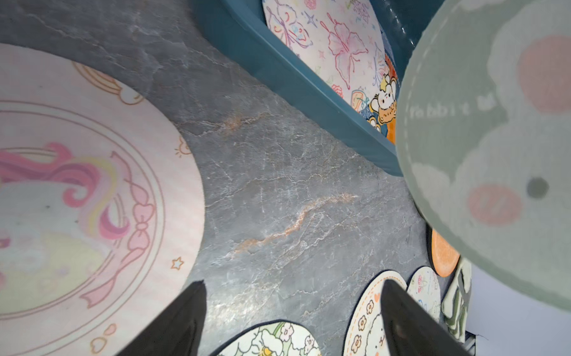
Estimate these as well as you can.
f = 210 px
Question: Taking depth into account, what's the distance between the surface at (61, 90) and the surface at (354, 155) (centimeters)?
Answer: 27.0 centimetres

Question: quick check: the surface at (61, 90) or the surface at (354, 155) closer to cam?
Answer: The surface at (61, 90) sits closer.

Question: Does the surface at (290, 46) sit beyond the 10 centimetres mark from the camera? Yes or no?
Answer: Yes

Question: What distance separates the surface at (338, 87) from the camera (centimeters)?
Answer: Somewhere near 22.9 centimetres.

